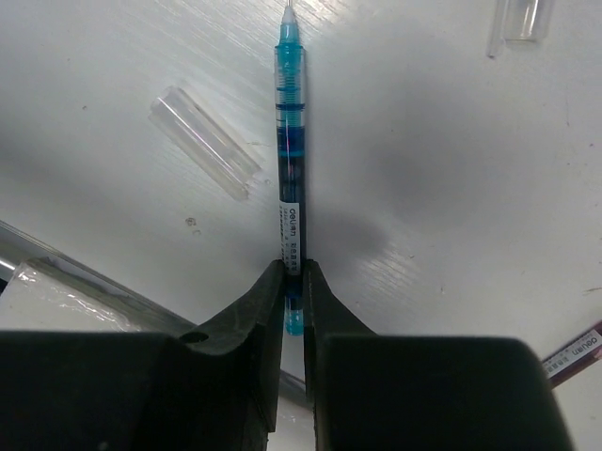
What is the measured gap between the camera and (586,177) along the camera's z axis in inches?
5.00

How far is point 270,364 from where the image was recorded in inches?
4.01

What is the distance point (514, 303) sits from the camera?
0.15 metres

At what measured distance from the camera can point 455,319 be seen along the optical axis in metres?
0.15

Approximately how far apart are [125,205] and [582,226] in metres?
0.17

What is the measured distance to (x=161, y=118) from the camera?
0.13m

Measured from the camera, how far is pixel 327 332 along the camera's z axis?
0.08 meters

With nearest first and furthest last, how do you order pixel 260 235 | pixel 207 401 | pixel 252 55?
pixel 207 401
pixel 252 55
pixel 260 235

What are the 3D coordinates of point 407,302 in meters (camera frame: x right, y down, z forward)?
(0.041, 0.033, 0.153)

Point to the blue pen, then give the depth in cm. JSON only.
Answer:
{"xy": [290, 160], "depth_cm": 12.6}

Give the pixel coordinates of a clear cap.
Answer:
(205, 141)

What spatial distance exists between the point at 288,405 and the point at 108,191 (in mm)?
125

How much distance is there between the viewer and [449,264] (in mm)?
144

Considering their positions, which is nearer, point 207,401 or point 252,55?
point 207,401

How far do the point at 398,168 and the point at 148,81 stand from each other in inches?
3.58

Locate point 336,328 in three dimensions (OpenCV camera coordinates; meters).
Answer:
(0.006, 0.023, 0.081)

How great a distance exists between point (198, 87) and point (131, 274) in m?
0.09

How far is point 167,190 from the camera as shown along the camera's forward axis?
0.458 ft

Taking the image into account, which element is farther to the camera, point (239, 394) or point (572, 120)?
point (572, 120)
